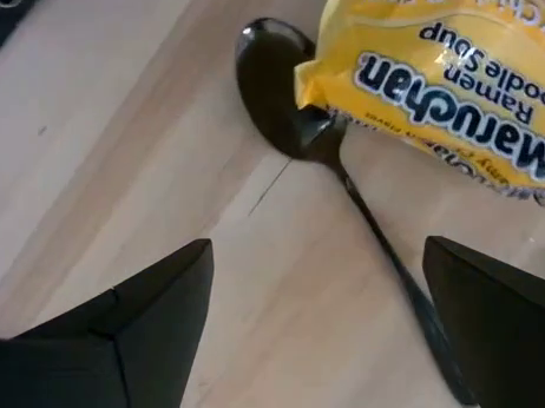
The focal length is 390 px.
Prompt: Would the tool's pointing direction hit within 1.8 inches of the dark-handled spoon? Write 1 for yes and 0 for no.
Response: 1

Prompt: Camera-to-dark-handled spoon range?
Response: 7.0 inches

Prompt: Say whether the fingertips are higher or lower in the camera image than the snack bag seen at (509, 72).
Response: lower

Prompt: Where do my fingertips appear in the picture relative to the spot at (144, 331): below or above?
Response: above

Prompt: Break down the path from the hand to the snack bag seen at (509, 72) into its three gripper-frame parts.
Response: right: 2.8 inches, then up: 1.9 inches, then forward: 2.2 inches

